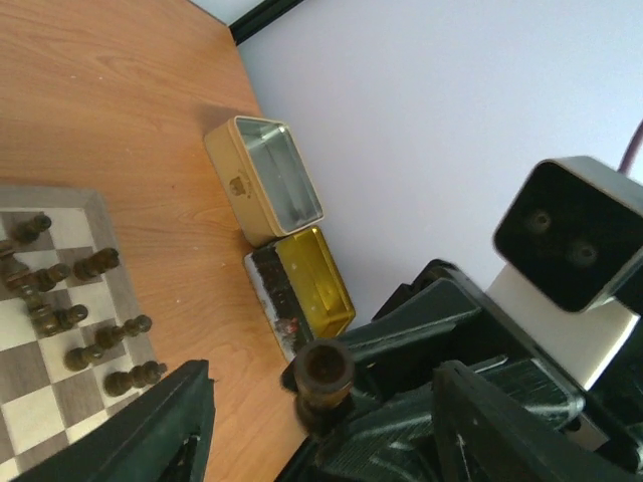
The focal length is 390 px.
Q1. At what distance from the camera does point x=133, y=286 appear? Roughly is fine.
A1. The z-distance from the camera to point x=133, y=286 is 14 inches.

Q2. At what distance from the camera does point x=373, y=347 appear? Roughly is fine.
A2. The z-distance from the camera to point x=373, y=347 is 4 inches.

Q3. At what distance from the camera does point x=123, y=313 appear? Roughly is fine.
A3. The z-distance from the camera to point x=123, y=313 is 13 inches.

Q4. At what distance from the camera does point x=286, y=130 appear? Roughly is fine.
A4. The z-distance from the camera to point x=286, y=130 is 27 inches.

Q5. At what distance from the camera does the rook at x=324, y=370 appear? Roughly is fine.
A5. The z-distance from the camera to the rook at x=324, y=370 is 3 inches.

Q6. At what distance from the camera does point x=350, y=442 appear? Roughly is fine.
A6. The z-distance from the camera to point x=350, y=442 is 4 inches.

